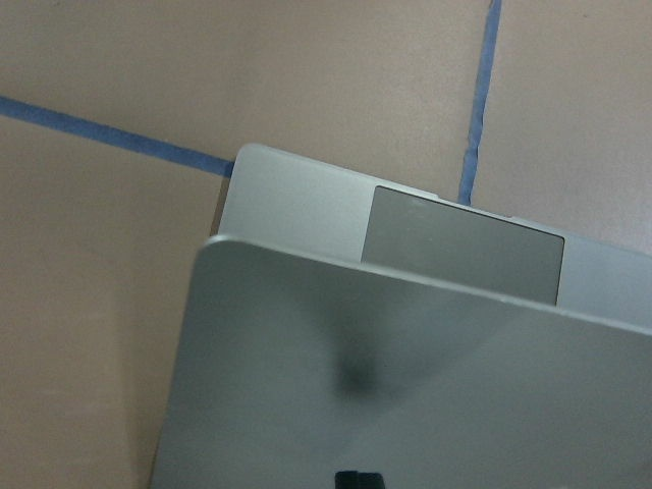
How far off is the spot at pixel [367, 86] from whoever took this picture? about 30.5 centimeters
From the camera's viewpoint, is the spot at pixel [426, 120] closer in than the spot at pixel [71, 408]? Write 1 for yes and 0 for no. 0
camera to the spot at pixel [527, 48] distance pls about 33.7 centimeters
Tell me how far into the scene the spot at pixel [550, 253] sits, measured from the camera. about 31.4 centimeters
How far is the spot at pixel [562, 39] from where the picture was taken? about 34.5 centimeters
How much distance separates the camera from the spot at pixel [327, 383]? about 17.7 centimeters
